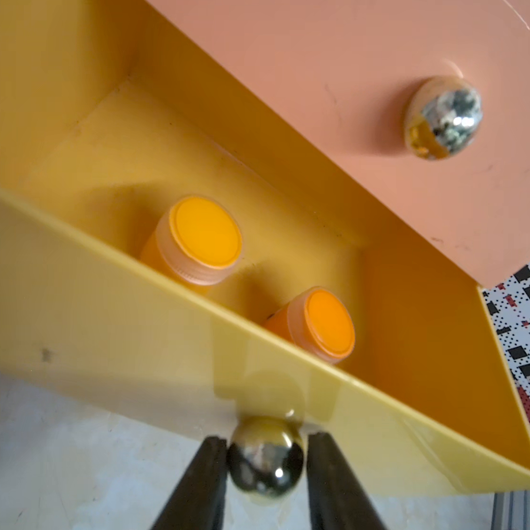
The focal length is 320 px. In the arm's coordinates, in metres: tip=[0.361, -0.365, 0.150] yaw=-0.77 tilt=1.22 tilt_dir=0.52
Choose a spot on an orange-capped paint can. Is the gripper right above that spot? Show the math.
Orange-capped paint can: pixel (312, 321)
Where the gripper would land: (264, 453)
Offset right in the image ≈ 0.024 m
Offset up in the image ≈ 0.048 m
Image right, in the arm's axes = (cos(yaw), sin(yaw)) = (cos(-0.77), sin(-0.77)) = (0.718, -0.696)
Image up, in the arm's axes = (-sin(yaw), cos(yaw)) = (0.696, 0.718)
Move = offset right × image right + offset up × image up = 0.024 × (0.718, -0.696) + 0.048 × (0.696, 0.718) = (0.051, 0.018) m
Goal = tip + move = (0.361, -0.365) + (0.051, 0.018) = (0.412, -0.347) m
Distance to move = √(0.051² + 0.018²) = 0.054 m
Lined up (within 0.02 m)? 0.054 ≥ 0.02, so no
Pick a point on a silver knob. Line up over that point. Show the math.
Silver knob: pixel (442, 119)
Where the gripper would land: (264, 453)
Offset right in the image ≈ 0.010 m
Offset up in the image ≈ 0.072 m
Image right, in the arm's axes = (cos(yaw), sin(yaw)) = (cos(-0.77), sin(-0.77)) = (0.718, -0.696)
Image up, in the arm's axes = (-sin(yaw), cos(yaw)) = (0.696, 0.718)
Move = offset right × image right + offset up × image up = 0.010 × (0.718, -0.696) + 0.072 × (0.696, 0.718) = (0.057, 0.045) m
Goal = tip + move = (0.361, -0.365) + (0.057, 0.045) = (0.418, -0.320) m
Distance to move = √(0.057² + 0.045²) = 0.073 m
Lined up before moving (within 0.02 m)? 0.073 ≥ 0.02, so no
